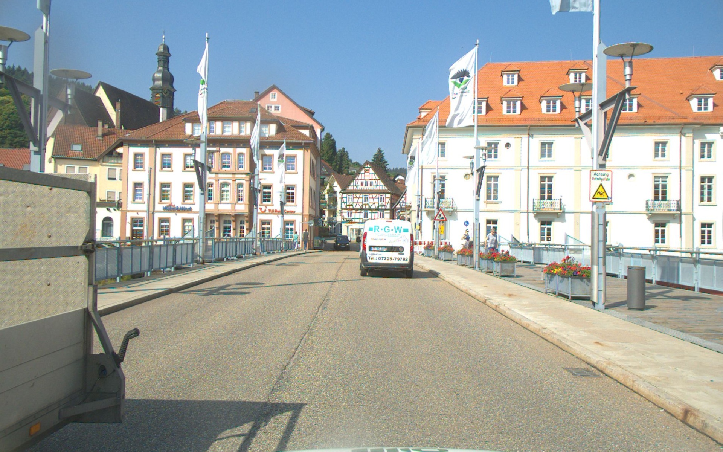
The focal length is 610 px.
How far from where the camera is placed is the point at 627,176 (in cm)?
5013

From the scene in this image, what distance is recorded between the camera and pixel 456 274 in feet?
66.6

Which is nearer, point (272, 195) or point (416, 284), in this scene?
point (416, 284)

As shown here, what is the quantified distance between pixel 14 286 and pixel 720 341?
8.04 meters

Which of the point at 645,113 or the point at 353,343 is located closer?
the point at 353,343

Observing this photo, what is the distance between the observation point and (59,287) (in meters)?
3.78

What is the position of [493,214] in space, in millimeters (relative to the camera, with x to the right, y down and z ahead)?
(10711, -592, 51795)

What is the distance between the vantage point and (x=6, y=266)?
12.4ft

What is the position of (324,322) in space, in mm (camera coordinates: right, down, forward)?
(-670, 1475, 9431)

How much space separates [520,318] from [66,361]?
8257mm

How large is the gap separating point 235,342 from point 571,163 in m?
47.5

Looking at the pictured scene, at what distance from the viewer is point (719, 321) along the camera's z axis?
9.79 meters

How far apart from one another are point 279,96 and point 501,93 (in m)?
28.1

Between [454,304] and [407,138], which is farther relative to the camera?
[407,138]

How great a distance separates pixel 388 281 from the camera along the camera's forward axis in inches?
684

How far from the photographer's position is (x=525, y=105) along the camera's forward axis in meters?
53.7

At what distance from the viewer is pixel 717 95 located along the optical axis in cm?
5200

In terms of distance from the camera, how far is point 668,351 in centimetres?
721

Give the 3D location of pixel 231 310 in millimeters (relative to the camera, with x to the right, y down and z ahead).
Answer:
(-2369, 1459, 10609)

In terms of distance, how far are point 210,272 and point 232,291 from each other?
4.47 meters

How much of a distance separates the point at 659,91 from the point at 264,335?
54.1 m

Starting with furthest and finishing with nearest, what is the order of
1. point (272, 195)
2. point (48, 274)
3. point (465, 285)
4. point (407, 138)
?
point (272, 195)
point (407, 138)
point (465, 285)
point (48, 274)

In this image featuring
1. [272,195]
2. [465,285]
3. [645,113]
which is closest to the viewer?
[465,285]
